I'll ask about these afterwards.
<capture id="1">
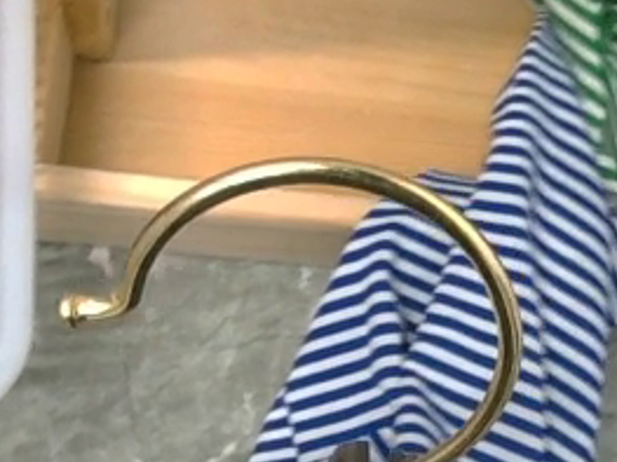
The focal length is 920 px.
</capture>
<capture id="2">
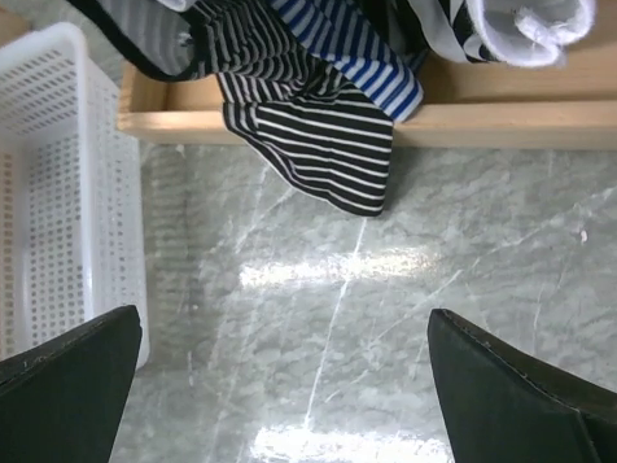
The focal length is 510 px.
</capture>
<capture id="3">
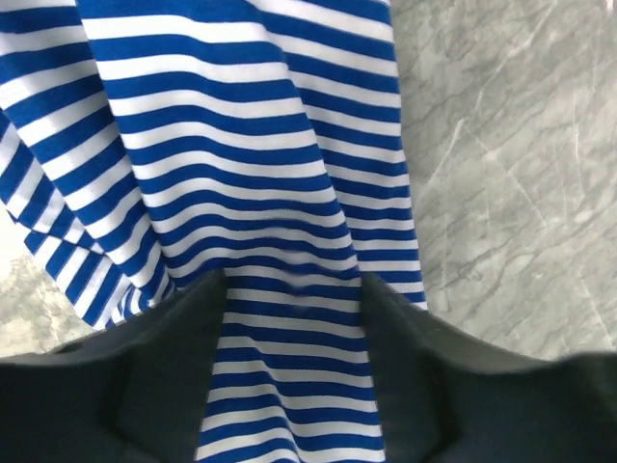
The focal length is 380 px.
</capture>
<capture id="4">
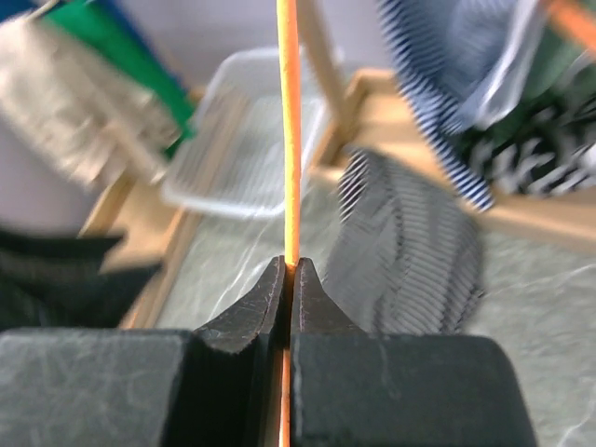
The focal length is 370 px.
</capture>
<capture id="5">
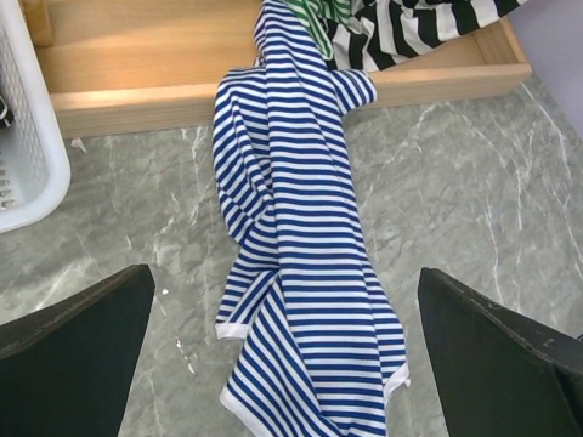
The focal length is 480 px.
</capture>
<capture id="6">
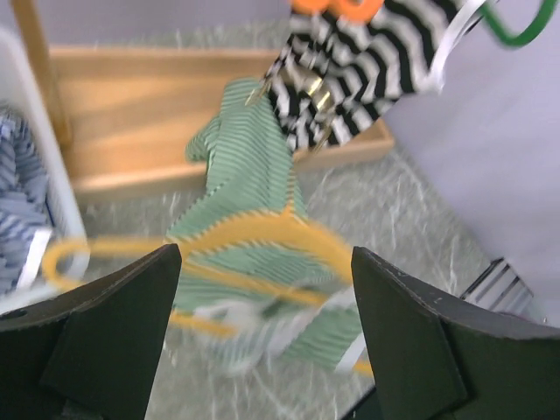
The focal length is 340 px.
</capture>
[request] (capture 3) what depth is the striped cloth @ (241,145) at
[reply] I'd say 11.9 cm.
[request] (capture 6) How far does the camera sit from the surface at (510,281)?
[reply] Looks like 68.4 cm.
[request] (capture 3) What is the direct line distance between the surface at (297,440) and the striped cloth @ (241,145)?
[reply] Just about 11.7 cm.
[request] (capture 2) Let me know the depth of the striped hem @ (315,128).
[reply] It's about 37.8 cm away.
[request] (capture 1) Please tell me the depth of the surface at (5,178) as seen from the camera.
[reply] The camera is 35.4 cm from the surface at (5,178).
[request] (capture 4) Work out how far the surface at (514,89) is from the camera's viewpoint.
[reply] It's roughly 30.8 cm from the lens.
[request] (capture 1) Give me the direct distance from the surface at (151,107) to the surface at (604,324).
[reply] Looks like 24.9 cm.
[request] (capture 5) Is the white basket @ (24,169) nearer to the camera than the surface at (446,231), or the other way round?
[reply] the white basket @ (24,169)
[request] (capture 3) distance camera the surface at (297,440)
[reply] I'd estimate 15.1 cm.
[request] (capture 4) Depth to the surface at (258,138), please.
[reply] 76.4 cm from the camera.
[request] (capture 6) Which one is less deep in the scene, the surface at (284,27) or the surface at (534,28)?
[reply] Going with the surface at (534,28).
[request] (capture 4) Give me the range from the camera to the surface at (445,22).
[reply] Close to 39.2 cm.
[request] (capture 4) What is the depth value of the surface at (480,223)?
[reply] 53.1 cm from the camera.
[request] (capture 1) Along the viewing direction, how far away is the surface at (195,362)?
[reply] Somewhere near 44.1 cm.
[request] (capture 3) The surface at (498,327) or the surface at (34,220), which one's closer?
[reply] Going with the surface at (34,220).
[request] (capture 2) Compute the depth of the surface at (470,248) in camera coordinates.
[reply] Somewhere near 37.5 cm.
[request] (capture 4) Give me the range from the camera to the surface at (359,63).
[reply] It's about 74.4 cm away.
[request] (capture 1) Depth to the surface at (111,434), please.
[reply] That's 42.4 cm.
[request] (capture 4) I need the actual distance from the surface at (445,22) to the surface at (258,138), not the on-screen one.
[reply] My estimate is 45.0 cm.
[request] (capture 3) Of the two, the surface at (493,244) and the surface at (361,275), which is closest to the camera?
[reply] I'd say the surface at (361,275).
